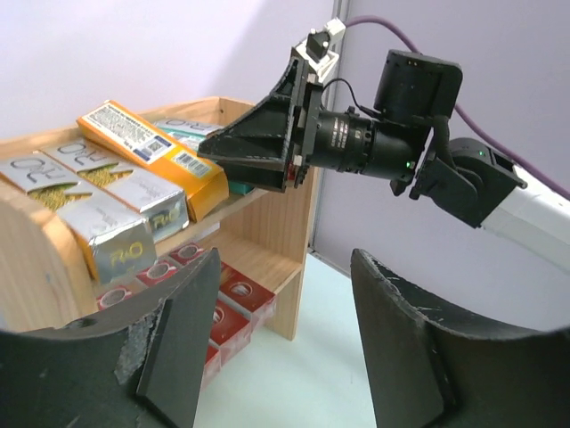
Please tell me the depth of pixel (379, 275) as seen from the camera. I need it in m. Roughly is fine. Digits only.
0.11

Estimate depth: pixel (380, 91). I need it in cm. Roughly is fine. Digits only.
31

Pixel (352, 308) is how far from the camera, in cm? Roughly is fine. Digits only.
86

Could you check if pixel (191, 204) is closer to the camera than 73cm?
yes

